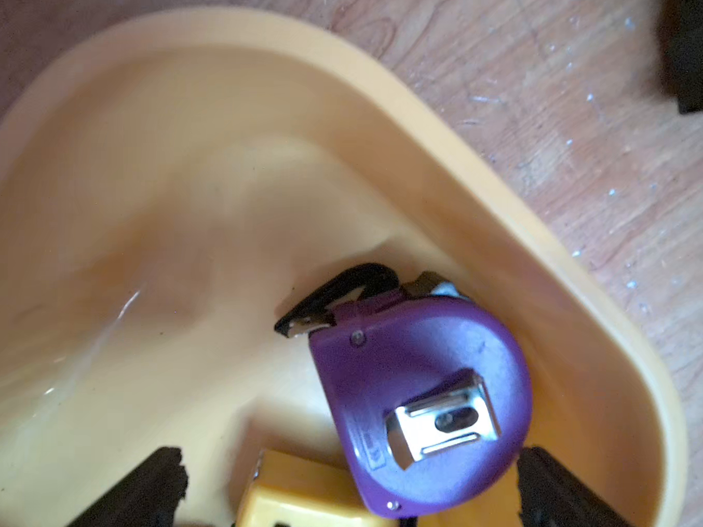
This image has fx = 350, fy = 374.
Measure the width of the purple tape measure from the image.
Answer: Roughly 60 millimeters.
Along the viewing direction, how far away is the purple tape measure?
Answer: Maybe 106 millimeters.
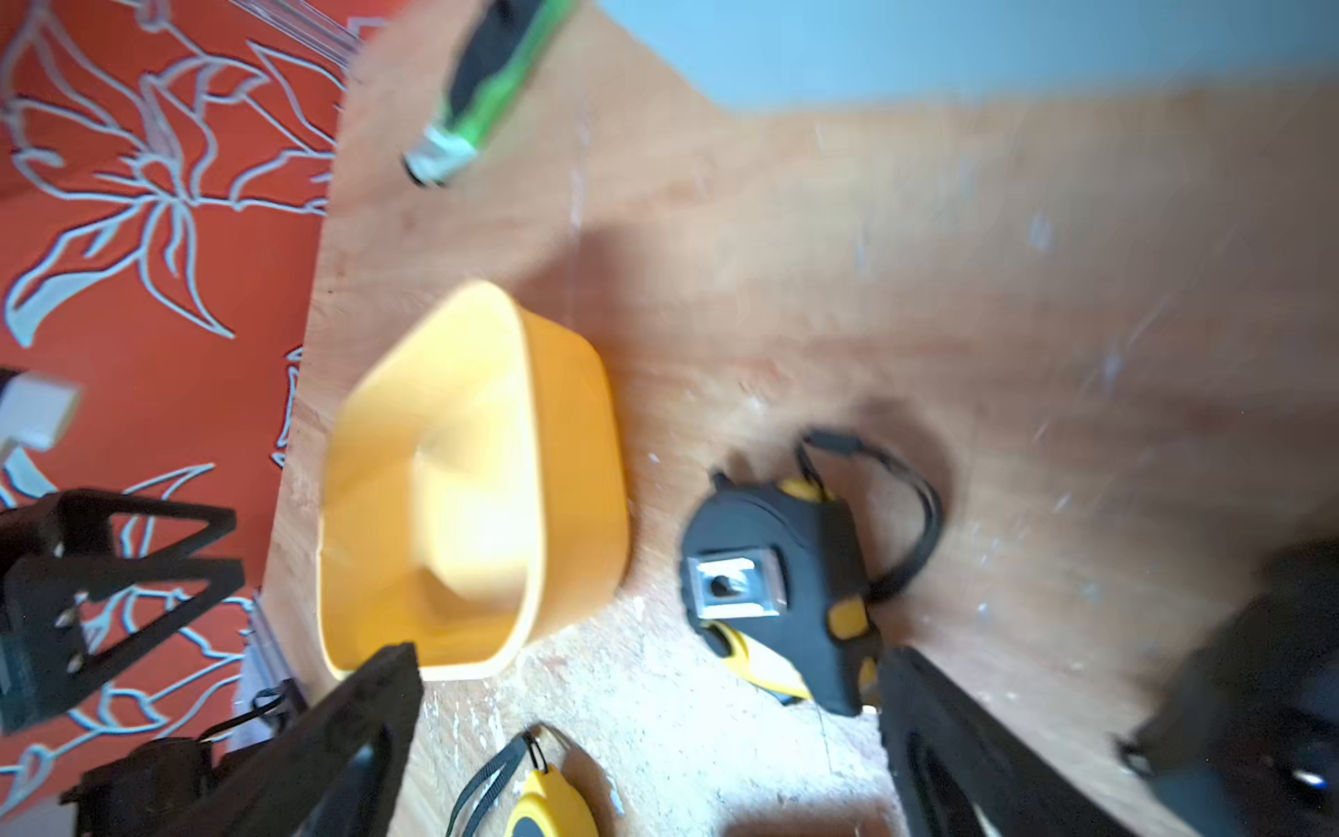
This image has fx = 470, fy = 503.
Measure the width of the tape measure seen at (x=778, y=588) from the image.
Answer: Roughly 71 millimeters.
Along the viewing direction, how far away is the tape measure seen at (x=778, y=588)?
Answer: Maybe 147 millimeters.
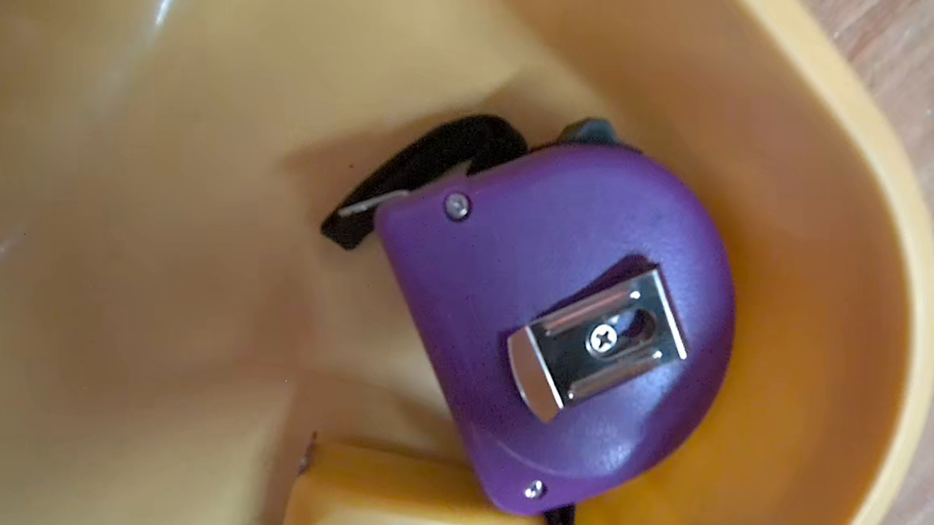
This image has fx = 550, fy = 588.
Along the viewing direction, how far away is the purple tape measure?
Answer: Maybe 102 millimeters.
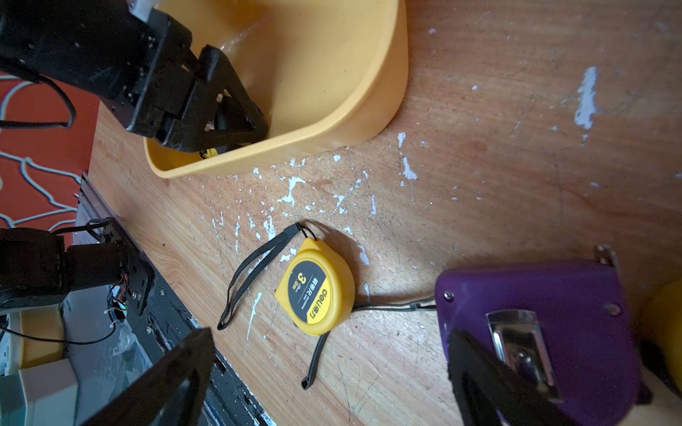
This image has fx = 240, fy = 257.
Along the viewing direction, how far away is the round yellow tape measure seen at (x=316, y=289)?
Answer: Maybe 164 millimeters.
